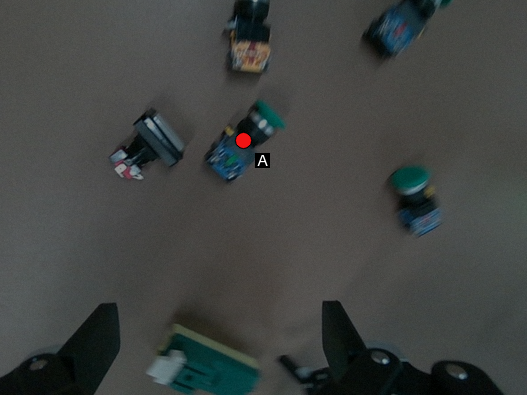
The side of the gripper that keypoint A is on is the right.
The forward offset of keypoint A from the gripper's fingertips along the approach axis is 16.4 cm.
